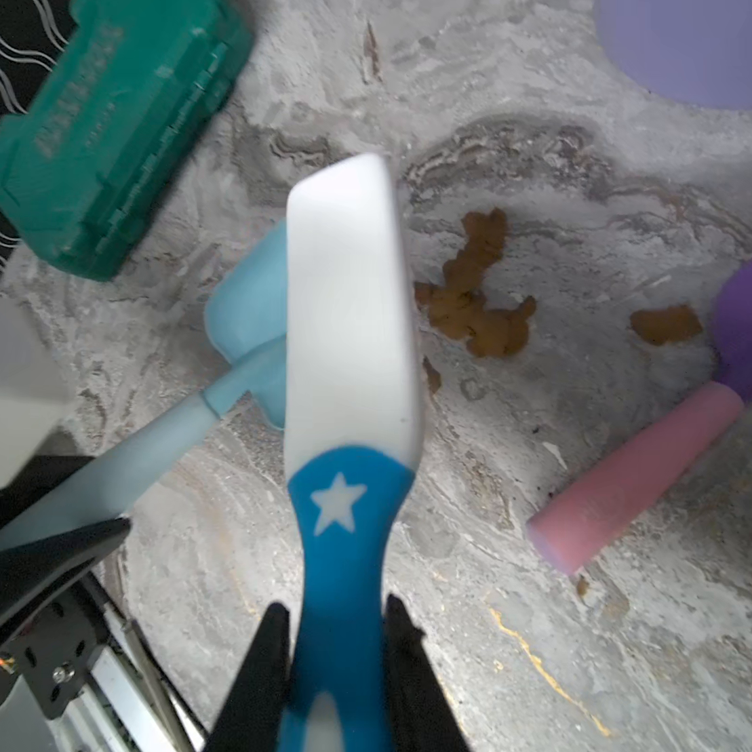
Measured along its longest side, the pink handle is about 10.6 cm.
